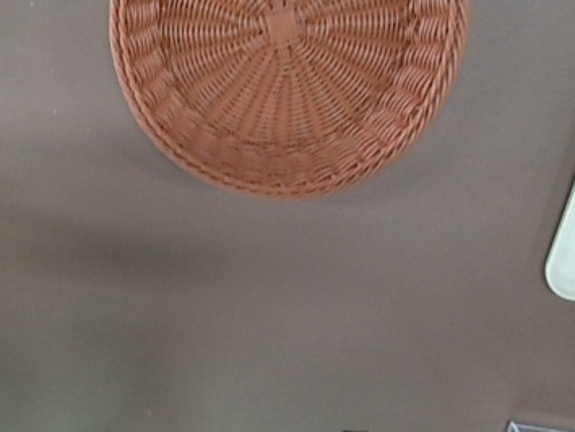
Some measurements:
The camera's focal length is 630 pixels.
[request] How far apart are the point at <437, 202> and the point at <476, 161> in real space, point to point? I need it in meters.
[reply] about 0.052 meters
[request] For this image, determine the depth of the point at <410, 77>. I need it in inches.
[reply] about 22.5 inches
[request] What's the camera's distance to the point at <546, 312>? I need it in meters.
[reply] about 0.682 meters
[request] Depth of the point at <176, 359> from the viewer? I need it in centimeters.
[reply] about 68.9 centimeters
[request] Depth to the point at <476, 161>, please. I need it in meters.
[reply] about 0.627 meters
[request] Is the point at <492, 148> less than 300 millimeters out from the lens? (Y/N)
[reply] N
